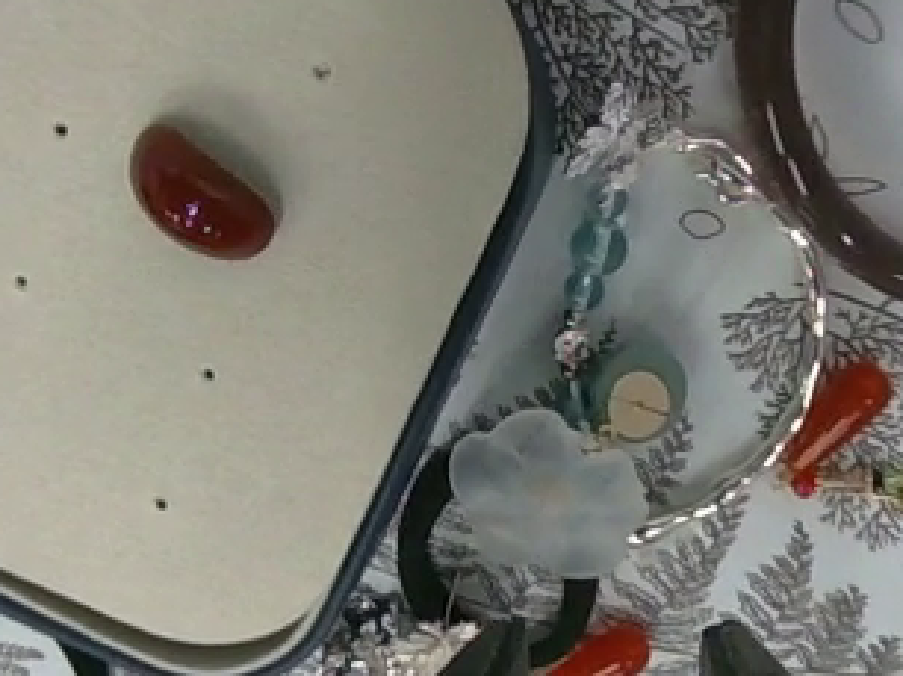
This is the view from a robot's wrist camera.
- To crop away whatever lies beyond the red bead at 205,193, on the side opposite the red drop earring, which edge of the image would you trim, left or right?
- left
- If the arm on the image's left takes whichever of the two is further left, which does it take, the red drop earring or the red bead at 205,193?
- the red bead
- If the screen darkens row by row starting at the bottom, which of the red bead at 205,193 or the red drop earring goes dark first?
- the red drop earring
